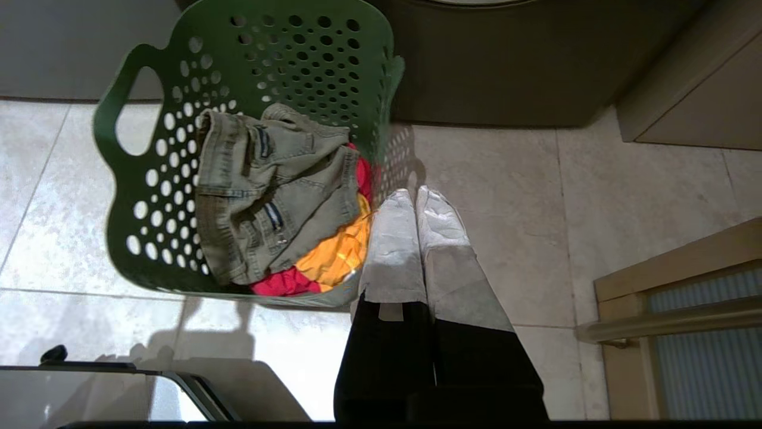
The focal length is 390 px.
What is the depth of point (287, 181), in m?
0.60
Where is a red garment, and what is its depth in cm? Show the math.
Pixel: (287, 283)
Opposite edges: (251, 285), (309, 279)
Size in the image = √((309 - 251)² + (285 - 279)²) = 58 px
Actual size ≈ 9.1 cm
Depth = focal length × actual size / size in the image = 390 × 9.1 / 58 = 61.2 cm
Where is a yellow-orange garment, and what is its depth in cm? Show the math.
Pixel: (334, 258)
Opposite edges: (313, 280), (370, 216)
Size in the image = √((370 - 313)² + (280 - 216)²) = 86 px
Actual size ≈ 13.4 cm
Depth = focal length × actual size / size in the image = 390 × 13.4 / 86 = 60.8 cm
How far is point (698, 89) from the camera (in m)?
0.61
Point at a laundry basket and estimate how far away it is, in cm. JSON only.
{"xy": [258, 52], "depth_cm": 57.7}
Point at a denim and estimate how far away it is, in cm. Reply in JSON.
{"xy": [276, 188], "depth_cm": 59.2}
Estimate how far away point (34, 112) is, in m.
0.79
